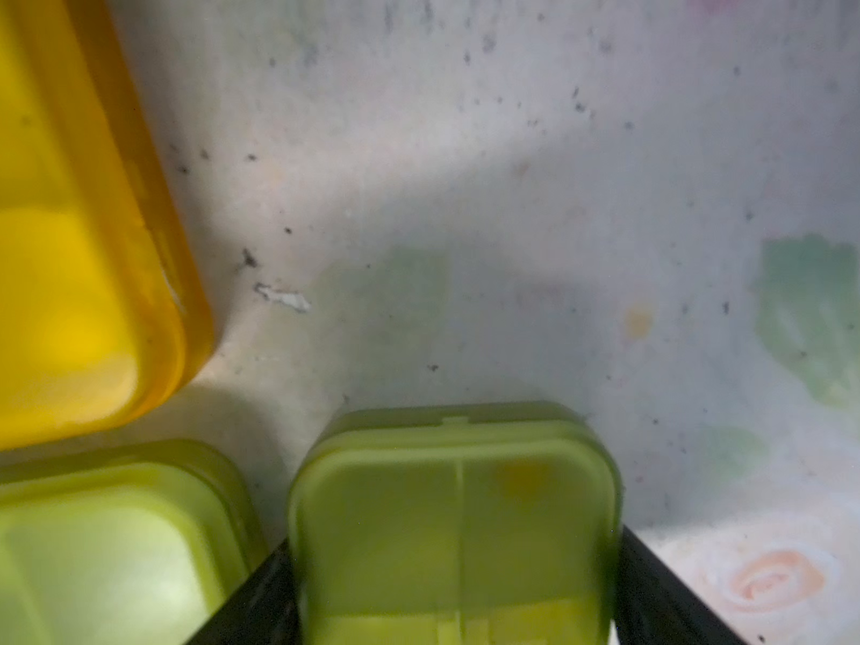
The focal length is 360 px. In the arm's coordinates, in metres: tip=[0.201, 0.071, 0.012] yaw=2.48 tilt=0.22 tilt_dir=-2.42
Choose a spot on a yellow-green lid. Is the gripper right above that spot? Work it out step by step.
Yellow-green lid: at (489, 556)
Going straight down, the gripper lands at: (451, 540)
Error right in the image ≈ 0.007 m
Error up in the image ≈ 0.013 m, ignoring height (the point only appears below the landing spot because of the viewpoint)
Image right, in the arm's axes = (cos(yaw), sin(yaw)) = (cos(2.48), sin(2.48)) = (-0.789, 0.614)
Image up, in the arm's axes = (-sin(yaw), cos(yaw)) = (-0.614, -0.789)
Move = error right × image right + error up × image up = 0.007 × (-0.789, 0.614) + 0.013 × (-0.614, -0.789) = (-0.014, -0.006) m
Target = tip + move = (0.201, 0.071) + (-0.014, -0.006) = (0.187, 0.065) m
Distance to move = √((-0.014)² + (-0.006)²) = 0.015 m
Lined up (within 0.02 m)? 0.015 < 0.02, so yes
